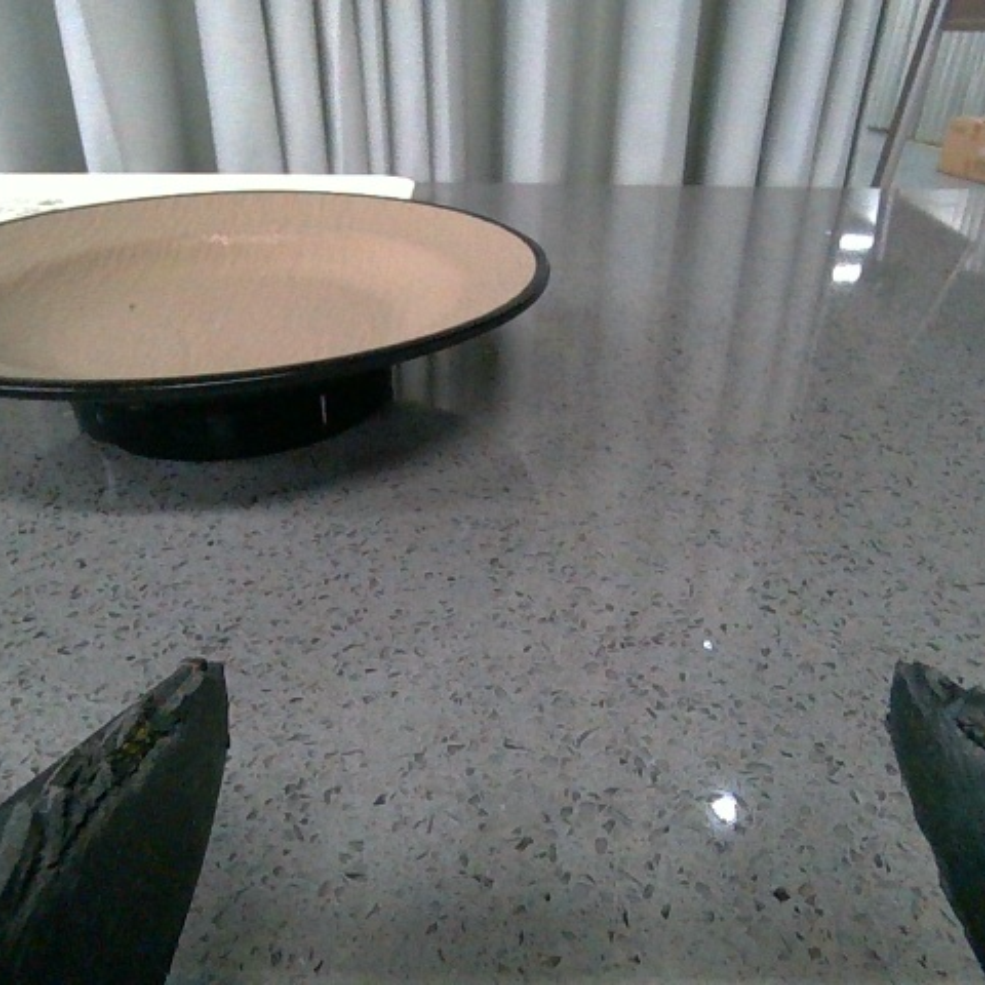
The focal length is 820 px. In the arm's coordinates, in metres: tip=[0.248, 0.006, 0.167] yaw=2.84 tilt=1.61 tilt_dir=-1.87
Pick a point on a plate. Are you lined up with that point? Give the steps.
Plate: at (249, 306)
Going straight down, the gripper lands at: (535, 939)
Offset right in the image ≈ -0.099 m
Offset up in the image ≈ 0.245 m
Image right, in the arm's axes = (cos(yaw), sin(yaw)) = (cos(2.84), sin(2.84)) = (-0.955, 0.297)
Image up, in the arm's axes = (-sin(yaw), cos(yaw)) = (-0.297, -0.955)
Move = offset right * image right + offset up * image up = -0.099 * (-0.955, 0.297) + 0.245 * (-0.297, -0.955) = (0.022, -0.263) m
New position = tip + move = (0.248, 0.006) + (0.022, -0.263) = (0.270, -0.257) m
Length of the move = sqrt(0.022^2 + (-0.263)^2) = 0.264 m
Lined up (within 0.02 m)? 0.264 >= 0.02, so no
